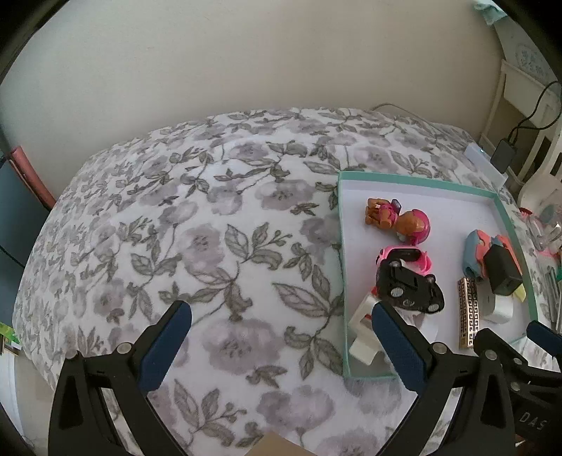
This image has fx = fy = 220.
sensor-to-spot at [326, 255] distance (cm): 23.5
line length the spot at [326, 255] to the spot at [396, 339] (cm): 16.0
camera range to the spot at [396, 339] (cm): 7.7
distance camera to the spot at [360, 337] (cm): 15.8
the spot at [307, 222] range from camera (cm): 26.2
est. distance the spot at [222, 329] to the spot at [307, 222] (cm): 15.9
